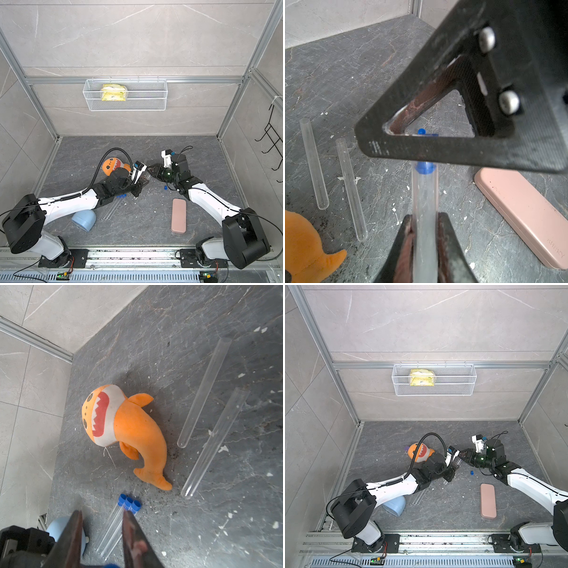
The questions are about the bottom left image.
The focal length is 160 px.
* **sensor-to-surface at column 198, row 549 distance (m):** 0.229
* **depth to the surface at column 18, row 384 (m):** 0.558
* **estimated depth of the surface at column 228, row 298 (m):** 0.264
